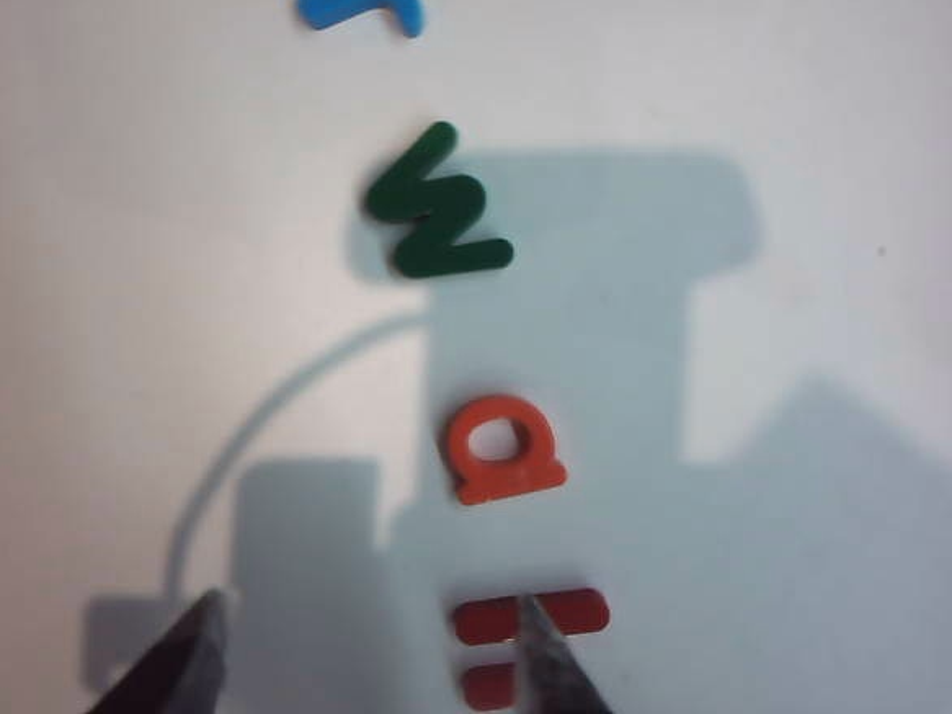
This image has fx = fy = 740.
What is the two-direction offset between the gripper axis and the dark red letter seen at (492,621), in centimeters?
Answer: right 2 cm and down 5 cm
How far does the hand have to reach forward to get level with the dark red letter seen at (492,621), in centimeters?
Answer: 4 cm
